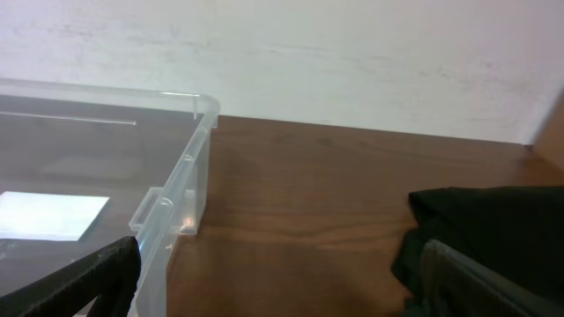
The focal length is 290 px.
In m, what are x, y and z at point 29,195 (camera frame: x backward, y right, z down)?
(-0.353, -0.311, 0.048)

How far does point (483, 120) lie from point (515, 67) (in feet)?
0.38

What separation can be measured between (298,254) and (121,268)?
0.26m

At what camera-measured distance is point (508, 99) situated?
0.60m

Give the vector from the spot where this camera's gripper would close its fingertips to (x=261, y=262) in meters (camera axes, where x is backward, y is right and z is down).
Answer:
(-0.209, -0.019, 0.078)

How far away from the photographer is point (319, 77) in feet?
1.91

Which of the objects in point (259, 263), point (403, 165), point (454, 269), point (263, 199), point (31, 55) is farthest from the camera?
point (31, 55)

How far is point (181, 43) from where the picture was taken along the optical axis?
549 mm

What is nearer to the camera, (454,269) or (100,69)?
(454,269)

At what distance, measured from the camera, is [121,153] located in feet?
1.15

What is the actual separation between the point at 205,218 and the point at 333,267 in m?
0.16

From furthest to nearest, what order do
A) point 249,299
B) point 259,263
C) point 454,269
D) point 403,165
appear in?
point 403,165 → point 259,263 → point 249,299 → point 454,269

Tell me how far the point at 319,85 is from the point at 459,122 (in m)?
0.33

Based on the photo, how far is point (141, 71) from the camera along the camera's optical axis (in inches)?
22.71

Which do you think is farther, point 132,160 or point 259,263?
point 132,160

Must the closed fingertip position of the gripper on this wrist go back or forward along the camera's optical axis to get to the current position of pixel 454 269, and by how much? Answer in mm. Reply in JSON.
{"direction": "back", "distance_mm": 17}

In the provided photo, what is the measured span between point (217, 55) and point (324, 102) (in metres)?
0.24

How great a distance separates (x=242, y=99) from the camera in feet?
1.99

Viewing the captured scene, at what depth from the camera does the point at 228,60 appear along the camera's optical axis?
1.857ft

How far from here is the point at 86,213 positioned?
1.105ft

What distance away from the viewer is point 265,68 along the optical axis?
0.57 meters

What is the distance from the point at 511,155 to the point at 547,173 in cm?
7.0

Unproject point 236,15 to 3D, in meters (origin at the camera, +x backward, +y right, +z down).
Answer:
(-0.525, -0.079, -0.262)

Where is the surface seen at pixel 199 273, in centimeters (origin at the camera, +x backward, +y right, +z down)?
(-28.5, -8.0, 11.6)

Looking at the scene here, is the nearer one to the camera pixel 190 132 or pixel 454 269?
pixel 454 269

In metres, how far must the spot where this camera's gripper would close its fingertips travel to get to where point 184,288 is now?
0.22

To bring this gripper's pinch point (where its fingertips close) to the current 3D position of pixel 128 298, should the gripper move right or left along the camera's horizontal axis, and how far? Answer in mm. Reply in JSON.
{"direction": "left", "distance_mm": 47}
